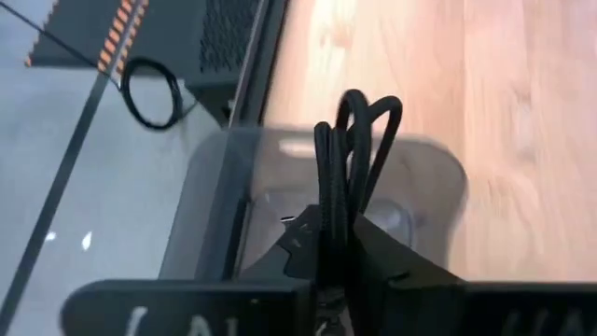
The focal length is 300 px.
Query: Find a dark grey tray and give the pixel.
Result: (219, 187)
